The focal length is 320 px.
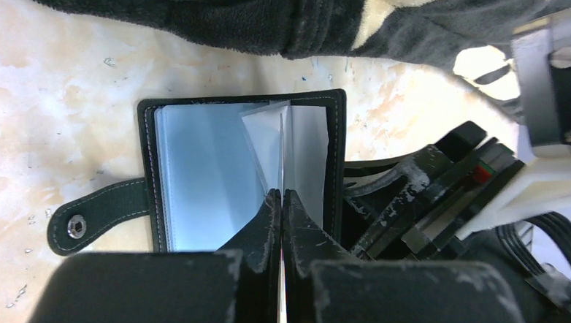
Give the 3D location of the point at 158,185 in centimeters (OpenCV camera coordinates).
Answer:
(-7.0, 1.3, 17.2)

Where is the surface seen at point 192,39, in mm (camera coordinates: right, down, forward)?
(-45, -59, 151)

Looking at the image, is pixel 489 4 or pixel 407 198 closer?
pixel 407 198

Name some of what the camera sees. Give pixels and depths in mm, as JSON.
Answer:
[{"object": "card holder", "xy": [203, 172], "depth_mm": 173}, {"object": "thin card", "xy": [282, 146], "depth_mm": 157}, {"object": "snap strap", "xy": [93, 218], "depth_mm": 153}]

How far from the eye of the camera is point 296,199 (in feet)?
0.436

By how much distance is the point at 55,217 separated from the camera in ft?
0.472

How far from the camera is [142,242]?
177 mm

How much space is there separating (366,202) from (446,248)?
0.042 metres

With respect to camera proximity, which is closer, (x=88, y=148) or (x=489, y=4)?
(x=88, y=148)

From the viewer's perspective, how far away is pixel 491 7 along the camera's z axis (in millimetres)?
179

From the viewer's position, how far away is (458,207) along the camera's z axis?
0.109 metres

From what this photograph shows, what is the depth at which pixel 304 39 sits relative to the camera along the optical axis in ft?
0.476

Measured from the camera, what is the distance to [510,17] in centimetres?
19.2

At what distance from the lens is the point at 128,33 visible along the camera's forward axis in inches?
6.14

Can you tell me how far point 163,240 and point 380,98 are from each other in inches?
8.15

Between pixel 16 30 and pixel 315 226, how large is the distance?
0.489 feet

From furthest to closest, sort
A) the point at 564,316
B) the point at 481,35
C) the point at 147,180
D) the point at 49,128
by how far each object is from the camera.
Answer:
the point at 481,35
the point at 147,180
the point at 49,128
the point at 564,316

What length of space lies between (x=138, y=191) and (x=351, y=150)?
167 mm
